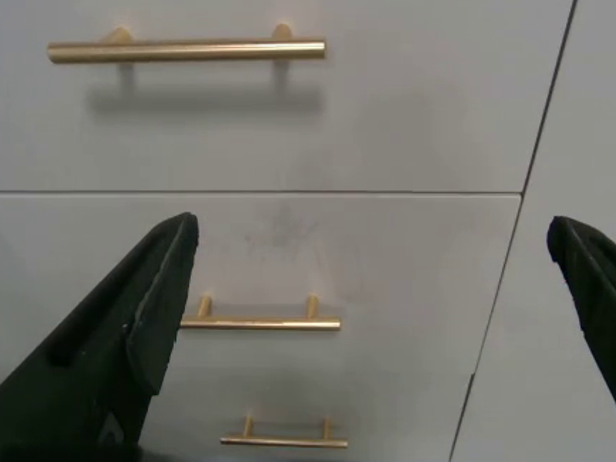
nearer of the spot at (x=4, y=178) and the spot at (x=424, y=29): spot at (x=424, y=29)
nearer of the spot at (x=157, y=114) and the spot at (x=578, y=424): spot at (x=157, y=114)
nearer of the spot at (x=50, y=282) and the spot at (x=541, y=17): spot at (x=541, y=17)
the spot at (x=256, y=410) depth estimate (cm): 57
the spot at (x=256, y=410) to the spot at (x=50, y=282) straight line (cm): 27
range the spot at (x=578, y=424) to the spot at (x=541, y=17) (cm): 49
